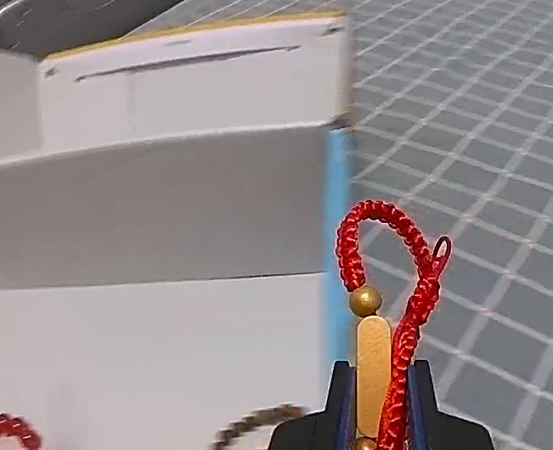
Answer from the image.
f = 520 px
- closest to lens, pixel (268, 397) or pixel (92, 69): Pixel (268, 397).
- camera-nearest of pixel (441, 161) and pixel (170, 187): Pixel (170, 187).
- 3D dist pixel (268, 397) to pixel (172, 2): 32.8 inches.
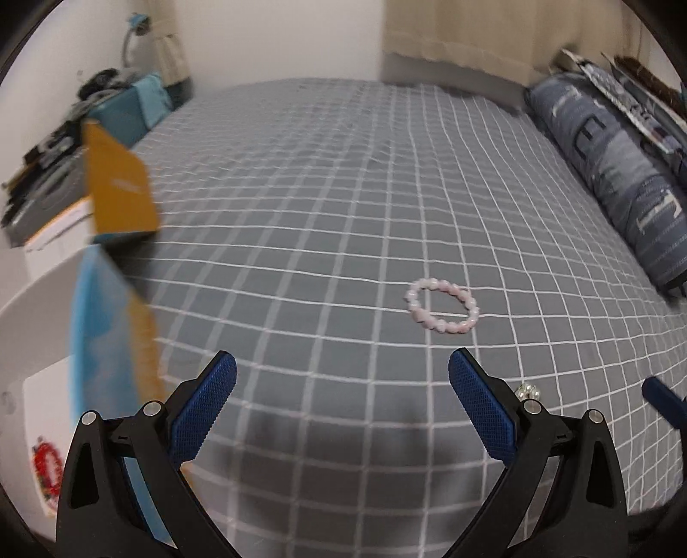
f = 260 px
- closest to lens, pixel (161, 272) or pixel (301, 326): Pixel (301, 326).
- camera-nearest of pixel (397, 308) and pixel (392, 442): Pixel (392, 442).
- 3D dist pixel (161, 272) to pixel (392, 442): 12.7 inches.
